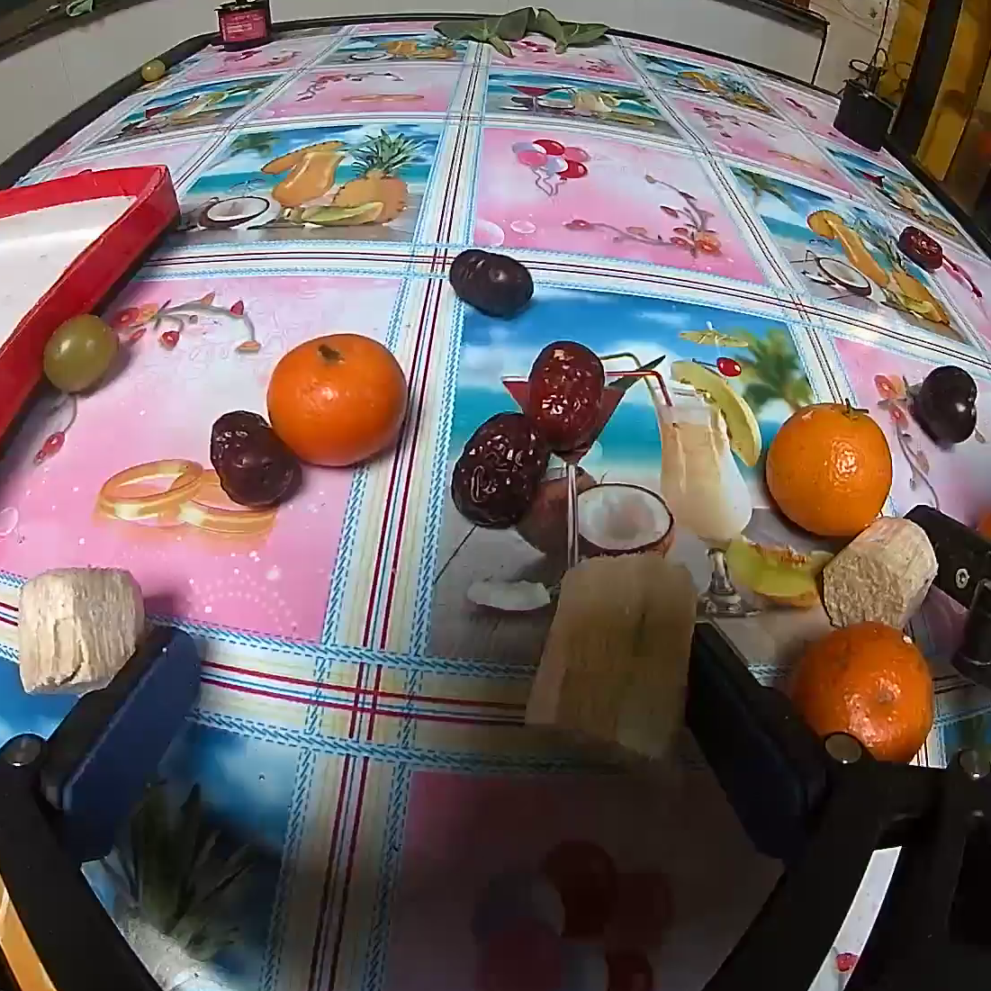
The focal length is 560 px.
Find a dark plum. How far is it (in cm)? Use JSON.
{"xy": [491, 283], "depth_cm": 16.4}
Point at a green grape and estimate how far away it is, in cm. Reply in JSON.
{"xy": [81, 352], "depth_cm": 14.7}
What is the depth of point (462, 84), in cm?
32.3
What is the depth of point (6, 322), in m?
0.18
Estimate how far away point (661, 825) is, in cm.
8.8
